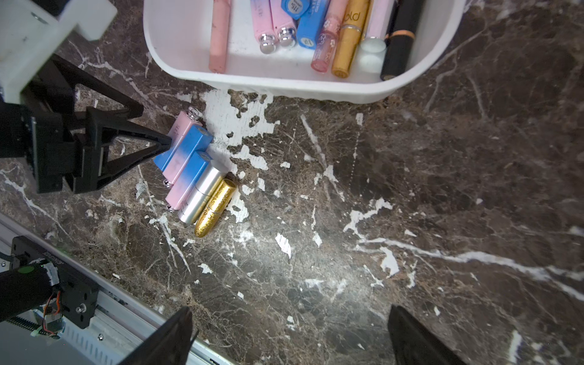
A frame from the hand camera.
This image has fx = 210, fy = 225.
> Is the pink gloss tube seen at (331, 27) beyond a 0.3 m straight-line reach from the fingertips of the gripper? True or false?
False.
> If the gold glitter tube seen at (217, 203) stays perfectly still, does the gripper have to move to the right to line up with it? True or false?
False.
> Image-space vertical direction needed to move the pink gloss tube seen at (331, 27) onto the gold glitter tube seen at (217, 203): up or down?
down
